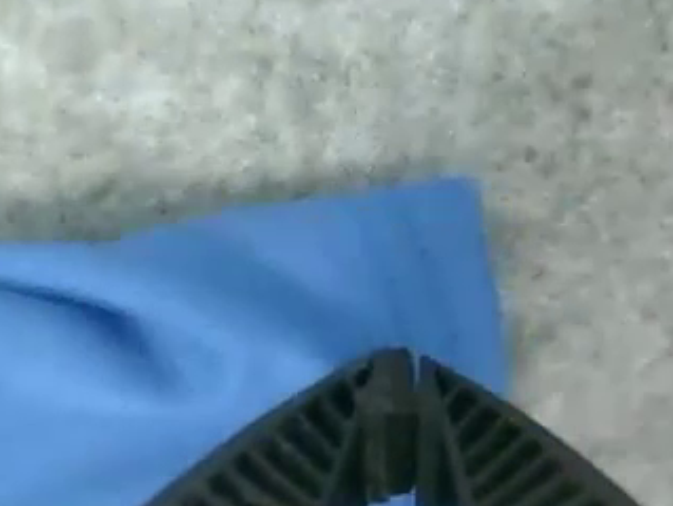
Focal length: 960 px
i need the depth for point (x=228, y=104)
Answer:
0.151 metres or so.
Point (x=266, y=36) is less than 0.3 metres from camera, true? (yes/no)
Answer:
Yes.
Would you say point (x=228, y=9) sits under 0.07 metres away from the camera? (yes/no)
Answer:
No.
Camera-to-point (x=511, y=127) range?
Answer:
Depth: 0.149 metres.
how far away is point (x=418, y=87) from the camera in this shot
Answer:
Depth: 0.149 metres.
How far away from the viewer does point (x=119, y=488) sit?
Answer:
Approximately 0.150 metres.
